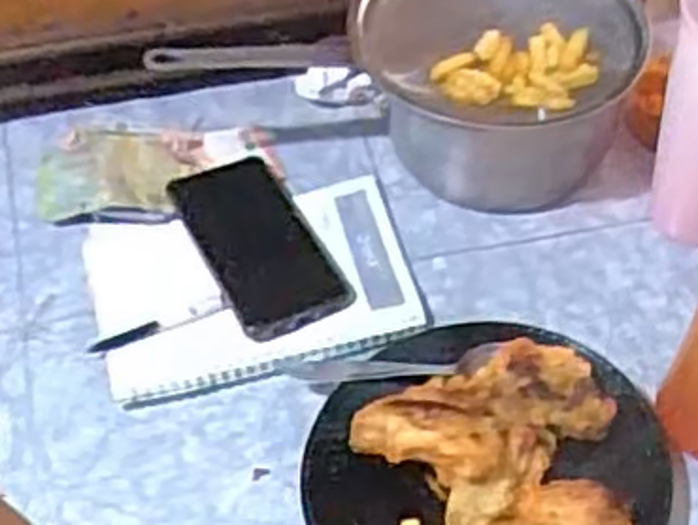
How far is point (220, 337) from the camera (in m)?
0.779
